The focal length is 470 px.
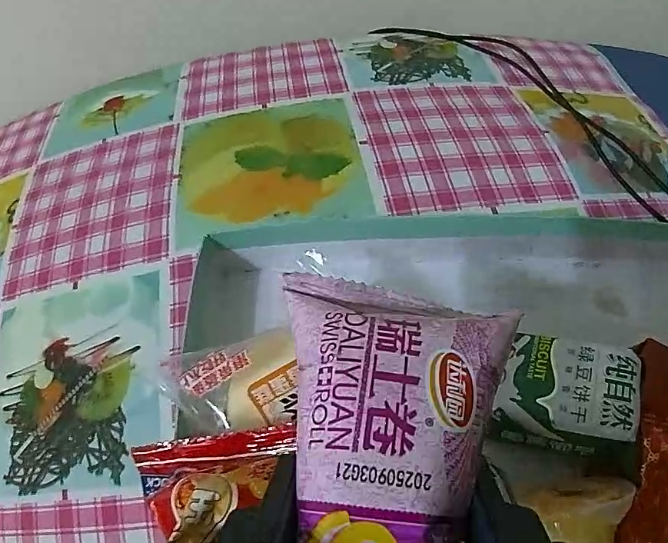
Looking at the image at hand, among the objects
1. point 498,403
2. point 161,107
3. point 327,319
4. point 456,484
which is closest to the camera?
point 456,484

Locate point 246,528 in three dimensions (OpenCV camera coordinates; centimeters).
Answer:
(-1.8, 5.0, 8.3)

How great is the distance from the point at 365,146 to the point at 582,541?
0.242 metres

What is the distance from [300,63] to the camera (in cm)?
35.0

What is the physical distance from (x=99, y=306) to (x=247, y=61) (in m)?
0.230

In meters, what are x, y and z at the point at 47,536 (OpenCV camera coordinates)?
(-0.140, 0.116, 0.168)

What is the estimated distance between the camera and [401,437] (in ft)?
0.295

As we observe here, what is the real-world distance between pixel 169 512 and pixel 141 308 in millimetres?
131

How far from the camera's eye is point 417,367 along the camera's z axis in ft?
0.324

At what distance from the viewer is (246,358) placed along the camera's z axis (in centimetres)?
15.9

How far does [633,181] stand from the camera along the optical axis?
272 mm

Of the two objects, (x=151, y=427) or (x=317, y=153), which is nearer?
(x=151, y=427)

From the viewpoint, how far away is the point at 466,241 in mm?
231

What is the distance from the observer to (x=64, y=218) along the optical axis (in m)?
0.274

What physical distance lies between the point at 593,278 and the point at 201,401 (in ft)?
0.669

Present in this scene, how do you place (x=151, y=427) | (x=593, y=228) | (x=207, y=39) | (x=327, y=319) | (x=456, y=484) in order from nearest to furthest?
1. (x=456, y=484)
2. (x=327, y=319)
3. (x=151, y=427)
4. (x=593, y=228)
5. (x=207, y=39)

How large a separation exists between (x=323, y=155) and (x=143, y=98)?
171 mm

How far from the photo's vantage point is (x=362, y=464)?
3.45 inches

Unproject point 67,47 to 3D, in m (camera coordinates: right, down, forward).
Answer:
(-0.232, -0.203, 0.331)

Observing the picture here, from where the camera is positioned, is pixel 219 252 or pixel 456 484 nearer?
pixel 456 484

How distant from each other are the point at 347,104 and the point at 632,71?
29.4cm

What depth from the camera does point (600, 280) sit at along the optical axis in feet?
0.744
